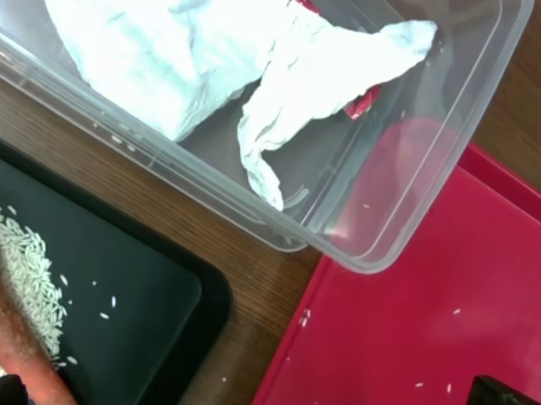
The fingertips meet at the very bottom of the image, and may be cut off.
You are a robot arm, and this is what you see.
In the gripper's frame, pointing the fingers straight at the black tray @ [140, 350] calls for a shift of 70 millimeters left and 118 millimeters down.
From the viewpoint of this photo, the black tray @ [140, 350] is 288 millimeters away.
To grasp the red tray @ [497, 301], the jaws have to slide right.
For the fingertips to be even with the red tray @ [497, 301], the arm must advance 241 millimeters.
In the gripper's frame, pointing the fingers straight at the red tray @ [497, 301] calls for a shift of 205 millimeters right and 138 millimeters down.
